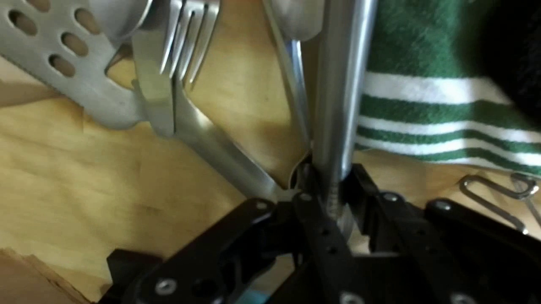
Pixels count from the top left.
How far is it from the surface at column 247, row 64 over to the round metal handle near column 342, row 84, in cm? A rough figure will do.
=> It comes to 7 cm.
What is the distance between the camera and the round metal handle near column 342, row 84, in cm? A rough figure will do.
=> Looks like 14 cm.
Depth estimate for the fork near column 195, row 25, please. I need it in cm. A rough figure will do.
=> I'd say 17 cm.
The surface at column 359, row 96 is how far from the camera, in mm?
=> 142 mm from the camera.
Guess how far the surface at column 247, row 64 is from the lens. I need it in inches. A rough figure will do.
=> Around 7 in.
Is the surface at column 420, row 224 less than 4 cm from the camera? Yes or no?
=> No
